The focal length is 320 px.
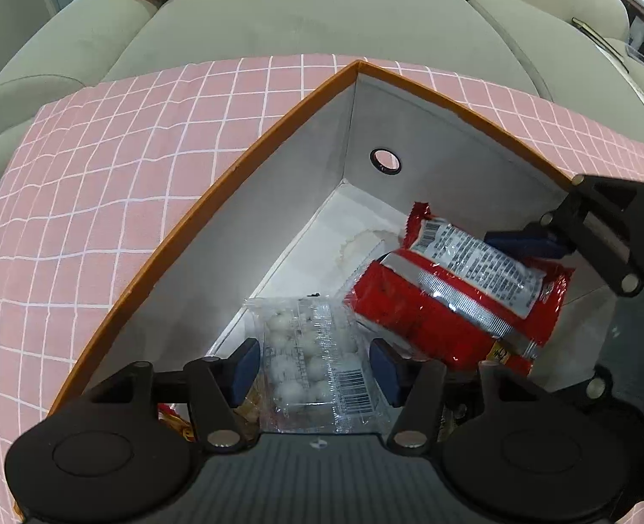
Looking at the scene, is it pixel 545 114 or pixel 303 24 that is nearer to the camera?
pixel 545 114

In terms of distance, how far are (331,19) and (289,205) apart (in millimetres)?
375

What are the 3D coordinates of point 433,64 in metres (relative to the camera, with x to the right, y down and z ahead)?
(0.146, -0.259, 0.339)

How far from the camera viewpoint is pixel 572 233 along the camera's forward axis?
0.373 ft

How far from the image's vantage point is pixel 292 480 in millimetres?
48

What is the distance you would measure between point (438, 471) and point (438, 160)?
0.17m

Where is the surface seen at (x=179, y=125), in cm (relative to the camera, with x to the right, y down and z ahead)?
(-14.0, -13.5, 27.1)

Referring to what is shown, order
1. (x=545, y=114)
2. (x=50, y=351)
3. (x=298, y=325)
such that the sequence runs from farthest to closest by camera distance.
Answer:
(x=545, y=114) > (x=50, y=351) > (x=298, y=325)

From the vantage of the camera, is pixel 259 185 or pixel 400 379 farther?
pixel 259 185

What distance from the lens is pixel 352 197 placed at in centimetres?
24.0

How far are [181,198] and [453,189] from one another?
204mm

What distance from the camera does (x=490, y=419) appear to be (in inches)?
2.37

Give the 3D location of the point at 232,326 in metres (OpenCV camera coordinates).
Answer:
(-0.059, 0.042, 0.199)

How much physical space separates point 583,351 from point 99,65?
0.69m

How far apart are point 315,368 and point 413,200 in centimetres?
13.9

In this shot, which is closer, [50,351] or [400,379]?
[400,379]

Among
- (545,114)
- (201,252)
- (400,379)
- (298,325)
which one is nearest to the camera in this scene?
(400,379)

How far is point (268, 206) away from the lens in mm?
162

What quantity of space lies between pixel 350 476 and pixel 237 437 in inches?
1.03

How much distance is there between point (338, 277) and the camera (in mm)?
216

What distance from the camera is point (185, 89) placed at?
0.975ft

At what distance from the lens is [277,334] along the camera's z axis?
148 mm

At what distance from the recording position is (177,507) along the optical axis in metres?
0.04
